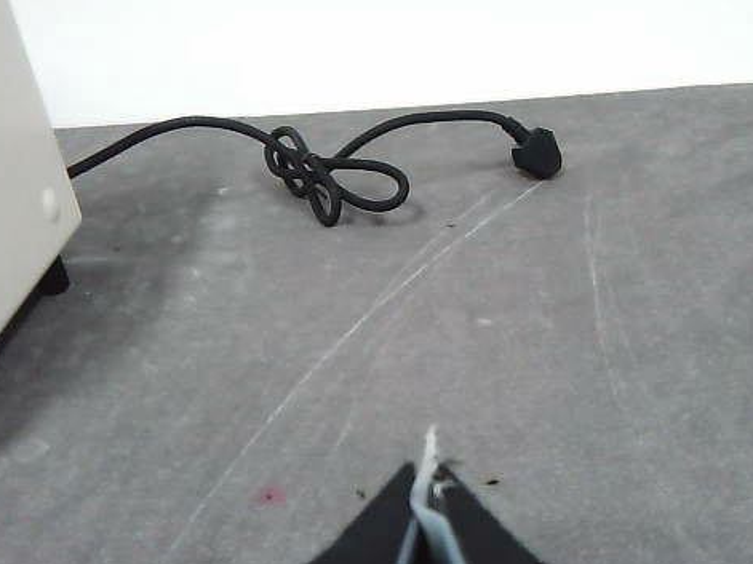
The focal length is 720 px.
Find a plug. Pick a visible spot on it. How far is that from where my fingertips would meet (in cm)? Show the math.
Where the fingertips would meet: pixel (426, 480), depth ≈ 13.4 cm
Plug: pixel (536, 155), depth ≈ 53.4 cm
Ahead = object depth − fingertip depth = 53.4 − 13.4 = 40.0 cm
Right of the fingertips ≈ 8.1 cm
Down from the fingertips ≈ -16.3 cm
Total distance = √(ahead² + right² + down²) = √(40.0² + 8.1² + (-16.3)²) = 43.9 cm
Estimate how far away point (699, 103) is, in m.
0.678
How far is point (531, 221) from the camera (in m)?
0.485
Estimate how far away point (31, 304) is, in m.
0.419
